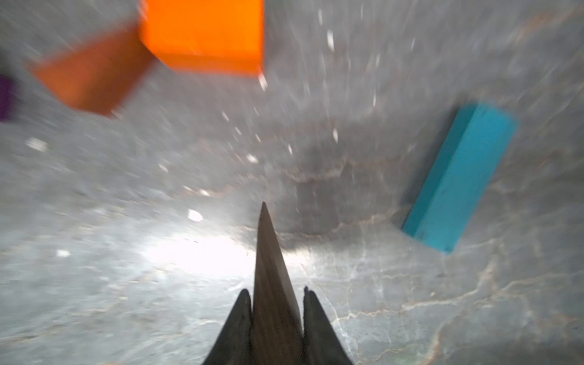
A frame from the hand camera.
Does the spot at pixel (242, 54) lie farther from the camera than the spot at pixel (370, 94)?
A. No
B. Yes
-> A. No
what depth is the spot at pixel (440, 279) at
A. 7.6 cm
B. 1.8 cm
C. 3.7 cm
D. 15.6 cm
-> D. 15.6 cm
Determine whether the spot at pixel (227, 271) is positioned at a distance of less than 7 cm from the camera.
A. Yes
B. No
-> B. No
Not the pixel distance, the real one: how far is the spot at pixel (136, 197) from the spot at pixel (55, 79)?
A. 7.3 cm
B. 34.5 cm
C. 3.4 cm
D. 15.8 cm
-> A. 7.3 cm
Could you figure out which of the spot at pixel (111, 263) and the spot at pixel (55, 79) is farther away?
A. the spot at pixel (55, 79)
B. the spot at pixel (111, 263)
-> B. the spot at pixel (111, 263)
